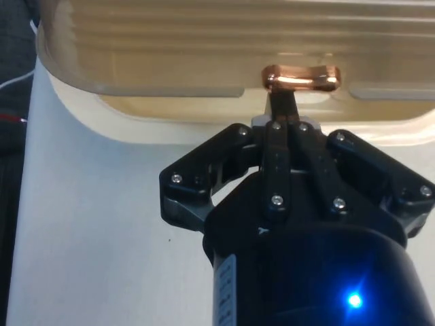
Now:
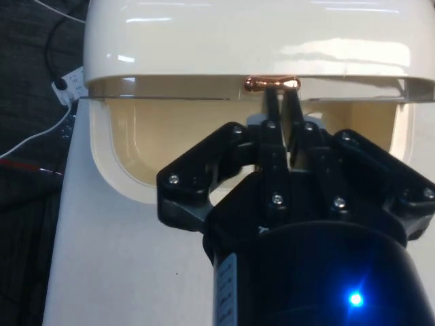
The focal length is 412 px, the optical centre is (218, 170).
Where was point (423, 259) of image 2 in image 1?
out of view
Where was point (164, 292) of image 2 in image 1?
[153, 262]
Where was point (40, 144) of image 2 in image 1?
[19, 91]
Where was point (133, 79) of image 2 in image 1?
out of view
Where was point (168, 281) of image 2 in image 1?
[159, 249]
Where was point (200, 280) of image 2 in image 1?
[197, 249]
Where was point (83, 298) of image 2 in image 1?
[56, 267]
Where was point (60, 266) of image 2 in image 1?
[27, 229]
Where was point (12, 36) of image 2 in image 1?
out of view
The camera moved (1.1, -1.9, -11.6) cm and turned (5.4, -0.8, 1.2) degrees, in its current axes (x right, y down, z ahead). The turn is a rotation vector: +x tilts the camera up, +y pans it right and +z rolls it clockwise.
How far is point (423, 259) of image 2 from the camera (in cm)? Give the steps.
Match in image 1: out of view, so can't triangulate
Depth by eye ≈ 59.9 cm
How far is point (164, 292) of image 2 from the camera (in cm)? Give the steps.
Match in image 1: (153, 262)
Lens distortion: small
Without the rotation = (153, 262) rotated by (-5.4, 0.8, -1.2) degrees = (160, 305)
Shift in y = 305 - 292 = 13 px
Pixels from centre = 305 - 170 = 135 px
Depth = (focal length · move down - pixels from centre · move ahead) / shift = (412 · (-1.9) - 135 · (-11.6)) / 13 = (-782.8 - (-1566)) / 13 = 783.2 / 13 = 60.2 cm
